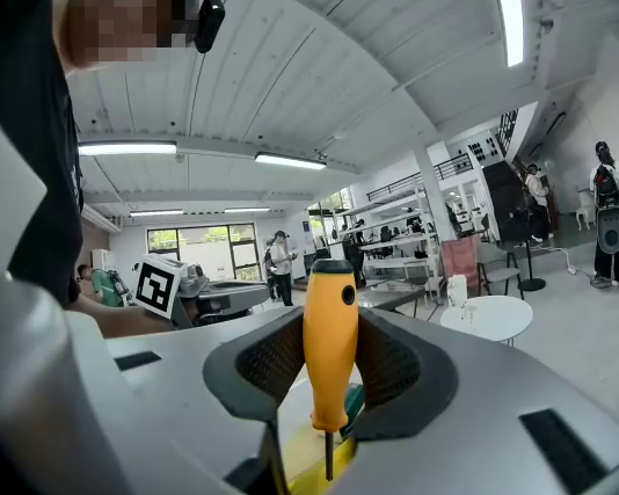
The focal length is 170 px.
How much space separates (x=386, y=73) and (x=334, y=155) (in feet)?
6.703

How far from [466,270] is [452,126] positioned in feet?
7.967

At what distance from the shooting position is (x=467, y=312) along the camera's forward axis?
0.620 m

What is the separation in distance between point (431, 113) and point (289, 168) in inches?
111.31

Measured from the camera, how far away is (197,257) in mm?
5073

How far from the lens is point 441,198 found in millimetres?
2459

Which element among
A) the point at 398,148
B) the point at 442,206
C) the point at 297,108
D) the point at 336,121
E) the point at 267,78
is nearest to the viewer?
the point at 267,78

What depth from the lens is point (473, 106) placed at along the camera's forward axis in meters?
1.525

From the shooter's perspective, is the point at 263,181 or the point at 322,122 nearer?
the point at 322,122

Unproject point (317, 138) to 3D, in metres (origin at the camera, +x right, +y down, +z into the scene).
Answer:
(0.089, -1.726, 2.472)

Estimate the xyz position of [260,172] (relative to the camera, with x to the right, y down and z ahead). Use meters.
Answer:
(-1.028, -1.502, 3.334)

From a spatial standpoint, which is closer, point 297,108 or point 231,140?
point 297,108

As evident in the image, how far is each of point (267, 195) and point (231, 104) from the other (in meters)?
2.976

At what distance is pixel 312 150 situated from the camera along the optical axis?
282.0 cm

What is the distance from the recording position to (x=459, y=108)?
5.418 feet

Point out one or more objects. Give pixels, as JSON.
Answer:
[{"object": "screwdriver", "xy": [332, 343]}]

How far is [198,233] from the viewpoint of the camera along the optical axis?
510.5cm

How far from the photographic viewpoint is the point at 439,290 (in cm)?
233.8
